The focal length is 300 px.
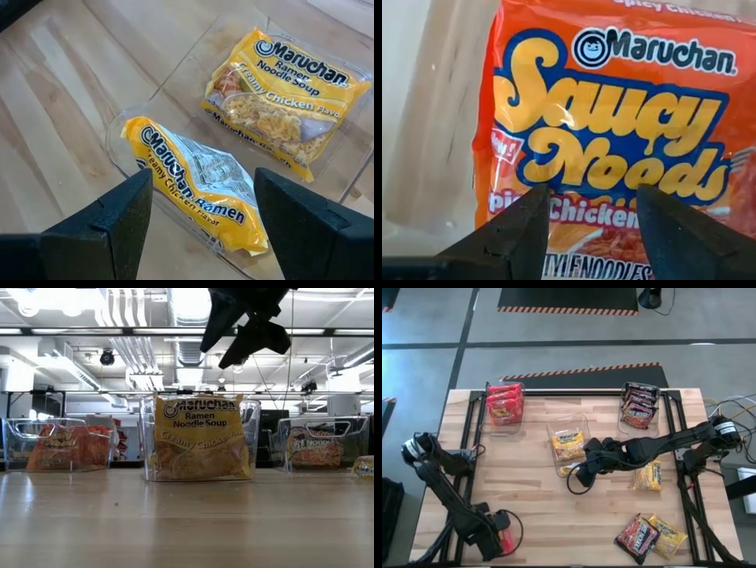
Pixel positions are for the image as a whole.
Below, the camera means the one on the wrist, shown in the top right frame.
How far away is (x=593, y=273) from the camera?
0.118 m

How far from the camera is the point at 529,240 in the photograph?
0.237ft

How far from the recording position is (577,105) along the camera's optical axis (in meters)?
0.093

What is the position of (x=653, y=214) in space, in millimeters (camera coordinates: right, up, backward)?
(25, -22, -88)

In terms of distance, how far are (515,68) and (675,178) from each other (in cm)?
6.5

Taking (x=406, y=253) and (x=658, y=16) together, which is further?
(x=406, y=253)

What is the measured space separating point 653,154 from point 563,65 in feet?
0.138

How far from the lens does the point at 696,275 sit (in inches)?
2.60

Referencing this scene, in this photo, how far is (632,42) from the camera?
86mm

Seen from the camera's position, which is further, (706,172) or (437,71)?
(437,71)

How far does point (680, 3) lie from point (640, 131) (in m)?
0.058

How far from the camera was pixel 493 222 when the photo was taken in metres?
0.073

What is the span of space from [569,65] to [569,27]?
0.010 meters

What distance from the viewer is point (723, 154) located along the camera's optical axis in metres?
0.102

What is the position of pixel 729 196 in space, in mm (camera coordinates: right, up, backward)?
(59, -21, -109)

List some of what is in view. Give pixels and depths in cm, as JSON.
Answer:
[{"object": "red Maruchan packet", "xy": [639, 113], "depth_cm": 9.4}]

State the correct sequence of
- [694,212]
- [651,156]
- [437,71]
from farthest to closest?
[437,71] > [651,156] > [694,212]

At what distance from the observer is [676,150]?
10.0 centimetres
